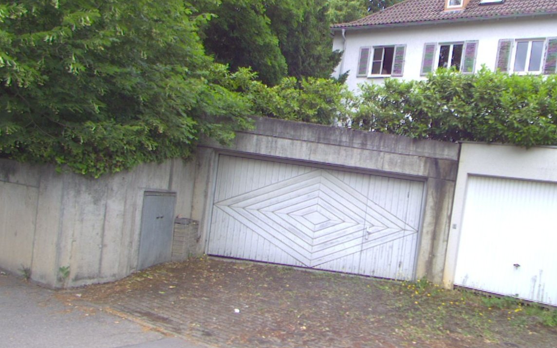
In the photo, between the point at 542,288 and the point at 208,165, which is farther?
the point at 208,165

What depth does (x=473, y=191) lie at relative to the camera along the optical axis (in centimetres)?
936

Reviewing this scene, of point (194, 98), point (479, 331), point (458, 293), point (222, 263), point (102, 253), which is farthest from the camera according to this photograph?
point (222, 263)

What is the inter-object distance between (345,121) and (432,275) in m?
3.63

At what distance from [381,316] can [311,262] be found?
329 centimetres

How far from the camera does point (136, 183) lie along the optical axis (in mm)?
7553

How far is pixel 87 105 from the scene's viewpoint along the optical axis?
20.7 feet

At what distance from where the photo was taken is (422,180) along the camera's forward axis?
9.82 metres

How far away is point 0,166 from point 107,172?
1.89 meters

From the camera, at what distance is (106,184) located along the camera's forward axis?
7.06 metres

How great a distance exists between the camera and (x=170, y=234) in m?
9.09

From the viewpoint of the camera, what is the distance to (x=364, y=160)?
9.72 metres

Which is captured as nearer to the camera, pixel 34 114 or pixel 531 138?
pixel 34 114

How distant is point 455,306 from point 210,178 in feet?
17.8

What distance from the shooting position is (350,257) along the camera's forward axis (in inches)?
391

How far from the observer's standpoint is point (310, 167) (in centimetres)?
1014

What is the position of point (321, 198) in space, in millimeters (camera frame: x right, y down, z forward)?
(911, 490, 10094)

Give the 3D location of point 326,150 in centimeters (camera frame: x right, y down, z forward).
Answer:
(100, -45, 985)

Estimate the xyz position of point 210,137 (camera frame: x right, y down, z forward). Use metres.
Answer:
(-1.17, -0.61, 8.89)

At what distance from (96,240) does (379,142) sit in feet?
18.0

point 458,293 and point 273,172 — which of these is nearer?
point 458,293

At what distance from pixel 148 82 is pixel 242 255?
390cm

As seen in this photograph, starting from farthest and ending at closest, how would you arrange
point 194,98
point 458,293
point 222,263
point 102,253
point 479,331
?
point 222,263
point 458,293
point 194,98
point 102,253
point 479,331
